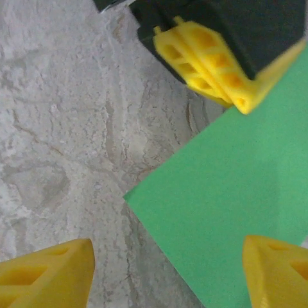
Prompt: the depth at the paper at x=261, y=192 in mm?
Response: 142

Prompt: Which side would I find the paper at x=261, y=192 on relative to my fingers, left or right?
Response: right

